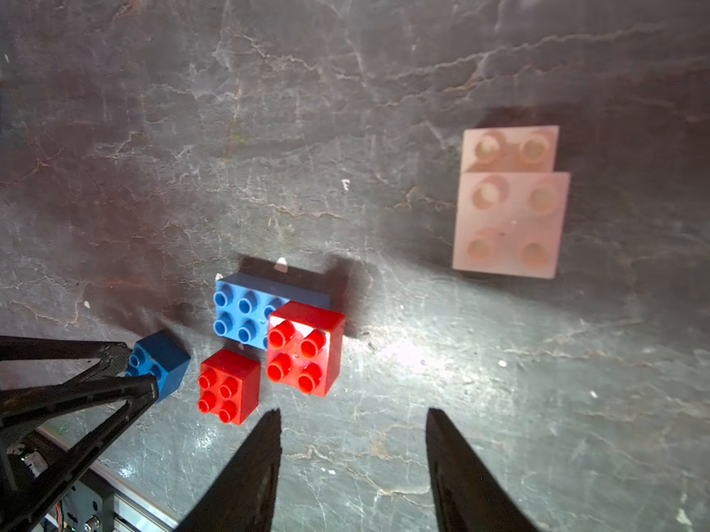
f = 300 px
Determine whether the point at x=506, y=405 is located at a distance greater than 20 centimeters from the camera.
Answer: No
